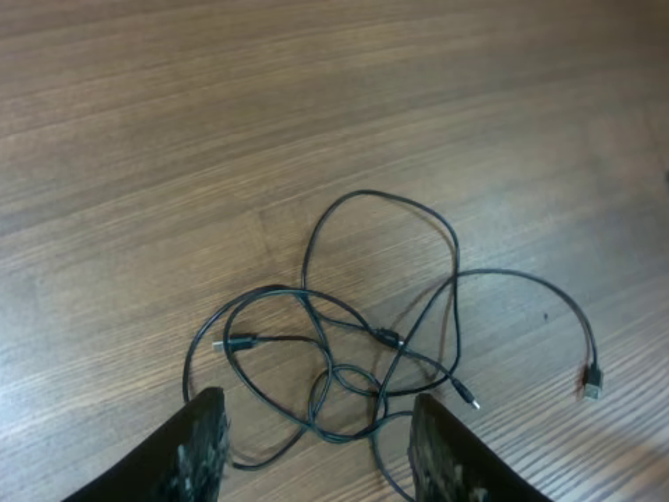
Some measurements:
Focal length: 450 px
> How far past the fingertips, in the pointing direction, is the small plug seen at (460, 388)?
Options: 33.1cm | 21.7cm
21.7cm
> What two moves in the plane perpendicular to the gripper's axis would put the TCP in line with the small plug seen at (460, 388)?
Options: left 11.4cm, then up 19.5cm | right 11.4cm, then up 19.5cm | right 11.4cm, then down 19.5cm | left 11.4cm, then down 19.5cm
right 11.4cm, then down 19.5cm
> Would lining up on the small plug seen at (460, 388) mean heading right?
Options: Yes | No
Yes
